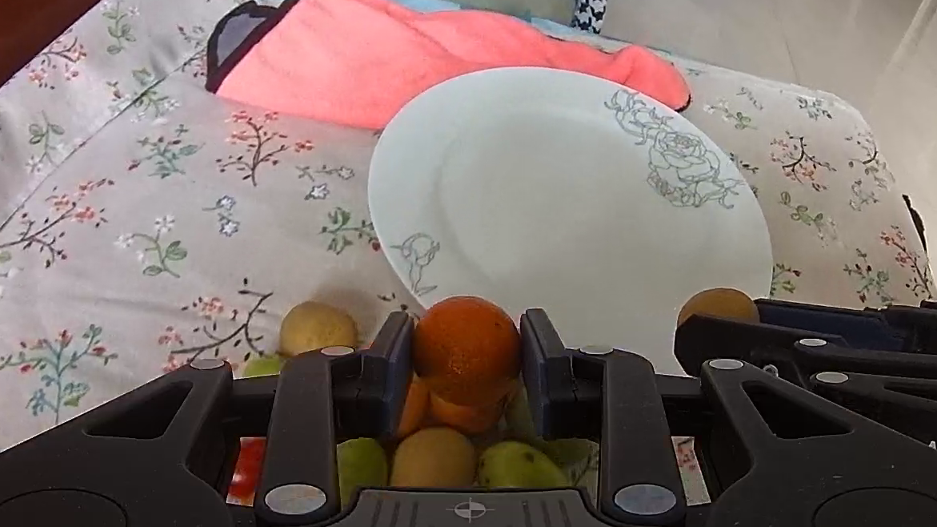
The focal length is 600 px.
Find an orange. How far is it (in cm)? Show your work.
Position in the image: (464, 341)
Opposite edges: (466, 296), (466, 405)
Span in the image = 405 - 296 = 109 px
Real span ≈ 2.6 cm
Depth = focal length · real span / span in the image = 600 · 2.6 / 109 = 14.3 cm
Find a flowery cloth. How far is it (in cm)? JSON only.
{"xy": [113, 226], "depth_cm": 24.7}
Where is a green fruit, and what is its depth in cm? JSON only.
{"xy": [513, 464], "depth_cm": 17.8}
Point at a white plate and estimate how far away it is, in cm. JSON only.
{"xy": [562, 193], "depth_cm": 30.1}
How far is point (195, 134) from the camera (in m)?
0.30
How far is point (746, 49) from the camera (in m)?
1.20
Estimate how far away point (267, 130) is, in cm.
31.2
